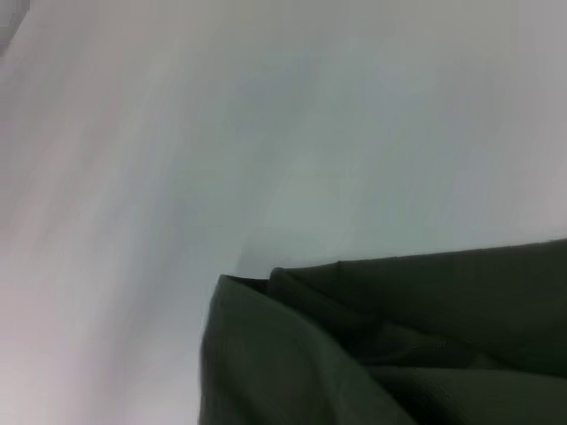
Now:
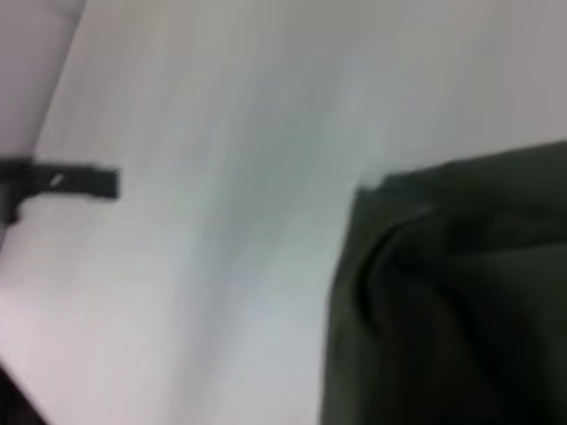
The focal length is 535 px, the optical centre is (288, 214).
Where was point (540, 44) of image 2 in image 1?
[426, 156]
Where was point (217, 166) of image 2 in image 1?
[102, 246]
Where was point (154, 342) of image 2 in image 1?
out of view
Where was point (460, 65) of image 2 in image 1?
[350, 167]
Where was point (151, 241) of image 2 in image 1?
[20, 325]
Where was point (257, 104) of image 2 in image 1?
[152, 185]
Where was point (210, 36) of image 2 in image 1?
[116, 111]
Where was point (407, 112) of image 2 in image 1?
[297, 209]
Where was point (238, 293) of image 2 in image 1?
[102, 395]
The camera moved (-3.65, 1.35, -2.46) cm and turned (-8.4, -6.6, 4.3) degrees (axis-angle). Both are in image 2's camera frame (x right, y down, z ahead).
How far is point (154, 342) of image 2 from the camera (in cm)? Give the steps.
Match in image 1: out of view, so can't triangulate
Estimated depth ≈ 49.0 cm
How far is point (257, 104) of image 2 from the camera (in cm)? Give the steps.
Match in image 1: (152, 185)
Lens distortion: small
Corrected for the turn = (152, 185) rotated by (8.4, 6.6, -4.3) degrees = (210, 115)
Shift in x = 210 − 257 = -47 px
Pixels from centre = 210 − 288 = -78 px
Depth = (focal length × move right − pixels from centre × move ahead) ÷ shift = (535 × (-3.65) − (-78) × (-2.46)) ÷ (-47) = (-1952.75 − 191.88) ÷ (-47) = -2144.63 ÷ (-47) = 45.6 cm
